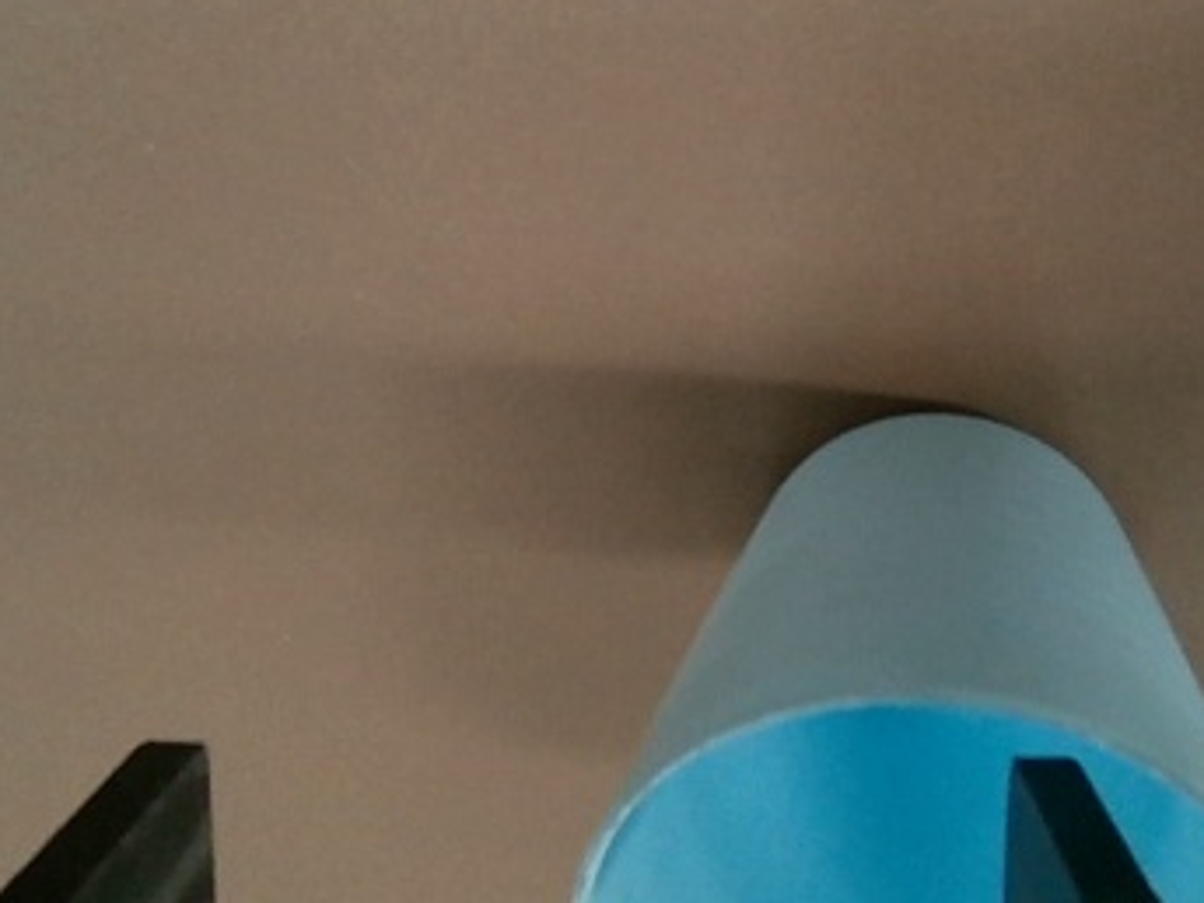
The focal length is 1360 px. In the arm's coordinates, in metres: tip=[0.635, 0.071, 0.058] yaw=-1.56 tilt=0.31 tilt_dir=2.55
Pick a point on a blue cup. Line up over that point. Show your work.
Blue cup: pixel (939, 614)
Where the gripper would land: (611, 818)
Gap right in the image ≈ 0.037 m
Gap up in the image ≈ 0.034 m
Image right, in the arm's axes = (cos(yaw), sin(yaw)) = (cos(-1.56), sin(-1.56)) = (0.011, -1.000)
Image up, in the arm's axes = (-sin(yaw), cos(yaw)) = (1.000, 0.011)
Move = gap right * image right + gap up * image up = 0.037 * (0.011, -1.000) + 0.034 * (1.000, 0.011) = (0.034, -0.037) m
New position = tip + move = (0.635, 0.071) + (0.034, -0.037) = (0.669, 0.034) m
Length of the move = sqrt(0.034^2 + (-0.037)^2) = 0.050 m
Lined up before the move (within 0.02 m)? 0.050 >= 0.02, so no
